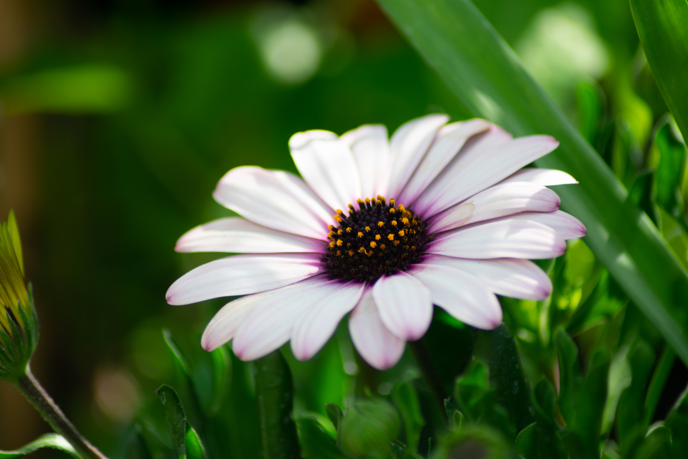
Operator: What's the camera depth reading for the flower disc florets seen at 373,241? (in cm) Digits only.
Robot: 14.2
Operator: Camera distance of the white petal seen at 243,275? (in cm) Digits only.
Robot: 12.6
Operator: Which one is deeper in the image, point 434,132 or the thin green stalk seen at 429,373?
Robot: point 434,132
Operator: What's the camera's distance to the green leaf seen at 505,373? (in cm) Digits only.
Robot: 12.2
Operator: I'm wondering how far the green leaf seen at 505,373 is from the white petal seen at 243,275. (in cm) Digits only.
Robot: 4.0
